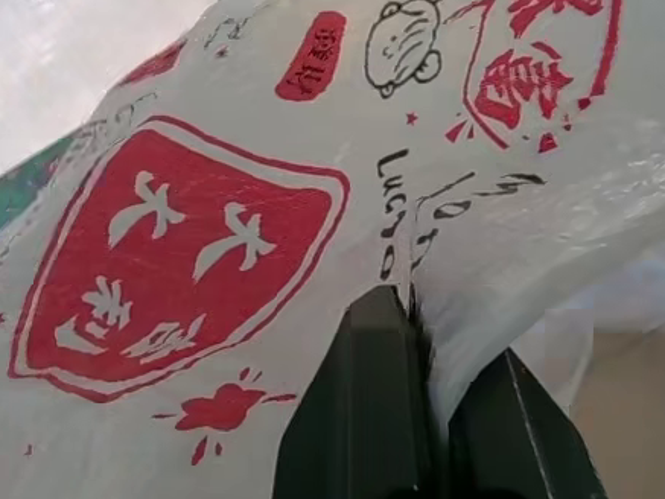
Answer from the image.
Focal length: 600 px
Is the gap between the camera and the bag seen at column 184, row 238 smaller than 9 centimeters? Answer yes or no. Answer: No.
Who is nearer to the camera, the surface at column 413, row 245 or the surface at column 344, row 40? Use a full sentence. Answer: The surface at column 413, row 245 and the surface at column 344, row 40 differ in depth, and the closer of them is the surface at column 413, row 245.
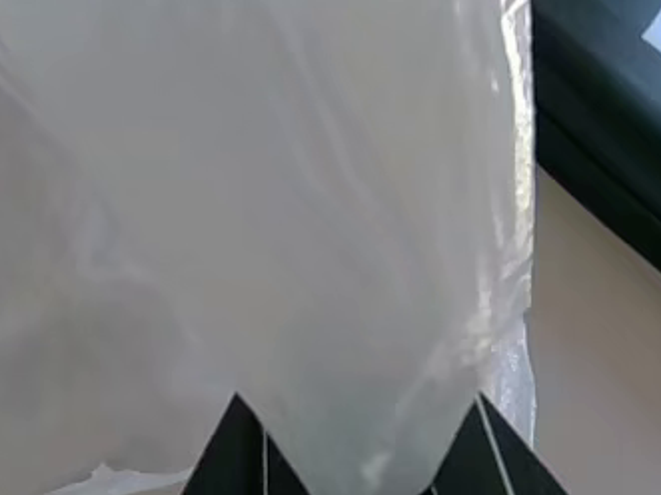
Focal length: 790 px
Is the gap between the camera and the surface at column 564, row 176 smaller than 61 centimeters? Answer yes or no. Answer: Yes.
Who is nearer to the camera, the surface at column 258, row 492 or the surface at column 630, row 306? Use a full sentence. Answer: The surface at column 258, row 492 and the surface at column 630, row 306 differ in depth, and the closer of them is the surface at column 258, row 492.
